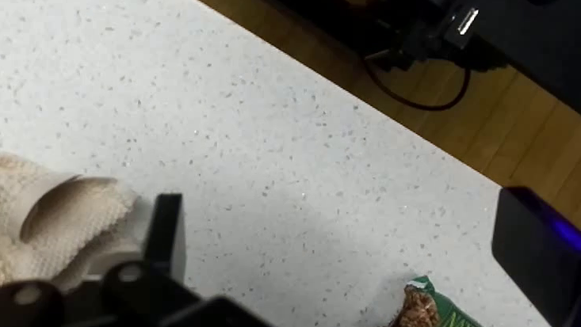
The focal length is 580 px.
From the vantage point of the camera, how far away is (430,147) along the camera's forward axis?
38.0 cm

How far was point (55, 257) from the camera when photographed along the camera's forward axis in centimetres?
27.9

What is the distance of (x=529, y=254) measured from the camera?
0.151 metres

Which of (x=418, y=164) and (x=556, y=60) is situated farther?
(x=556, y=60)

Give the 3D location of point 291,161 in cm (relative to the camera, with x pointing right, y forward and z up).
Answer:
(0.0, 36.1, 0.2)

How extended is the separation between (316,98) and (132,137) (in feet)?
0.374

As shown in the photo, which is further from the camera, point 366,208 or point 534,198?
point 366,208

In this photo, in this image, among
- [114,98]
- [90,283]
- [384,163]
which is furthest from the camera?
[384,163]

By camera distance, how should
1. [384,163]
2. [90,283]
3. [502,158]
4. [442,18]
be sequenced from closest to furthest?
[90,283], [384,163], [442,18], [502,158]

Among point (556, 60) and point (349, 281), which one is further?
point (556, 60)

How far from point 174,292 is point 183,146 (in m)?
0.245

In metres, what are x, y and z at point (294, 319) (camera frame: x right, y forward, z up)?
(0.002, 0.376, -0.100)

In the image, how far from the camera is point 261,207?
1.185ft

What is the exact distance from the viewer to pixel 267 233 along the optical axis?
0.364 metres

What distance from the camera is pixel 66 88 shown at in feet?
1.076

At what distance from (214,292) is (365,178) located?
4.69 inches

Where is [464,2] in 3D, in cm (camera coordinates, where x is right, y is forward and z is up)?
(12.3, 42.9, 11.5)

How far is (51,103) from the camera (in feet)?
1.074

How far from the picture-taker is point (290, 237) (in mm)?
368

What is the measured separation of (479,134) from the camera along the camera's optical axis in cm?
134.1

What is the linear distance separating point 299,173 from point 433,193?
8.9 centimetres

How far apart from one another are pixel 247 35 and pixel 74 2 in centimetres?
10.2

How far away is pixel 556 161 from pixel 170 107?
124.6 centimetres
